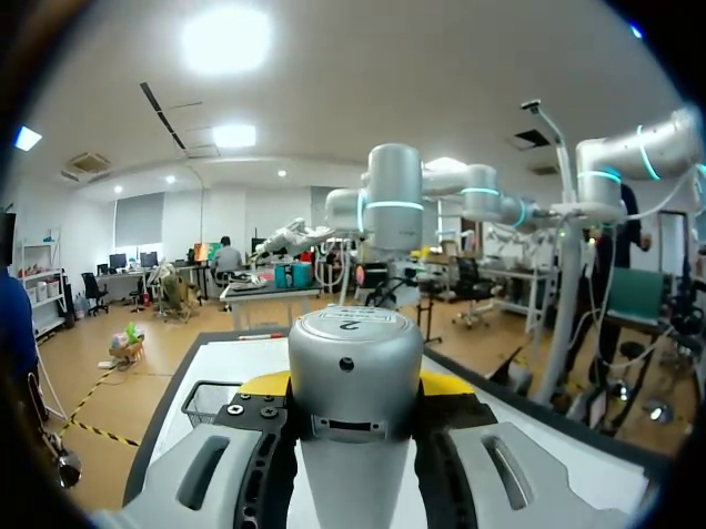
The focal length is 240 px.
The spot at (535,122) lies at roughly 1.79 m from the camera.
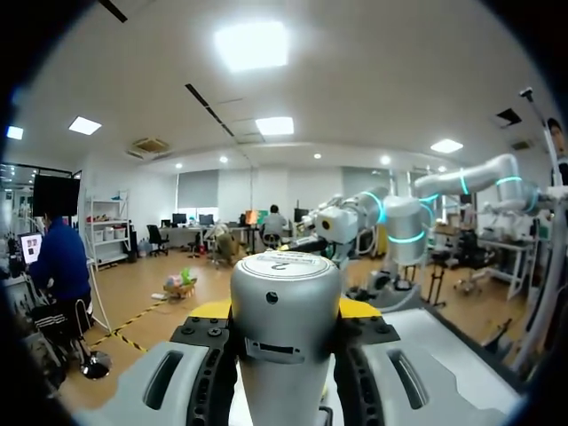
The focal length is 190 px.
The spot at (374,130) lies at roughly 2.92 m from the camera.
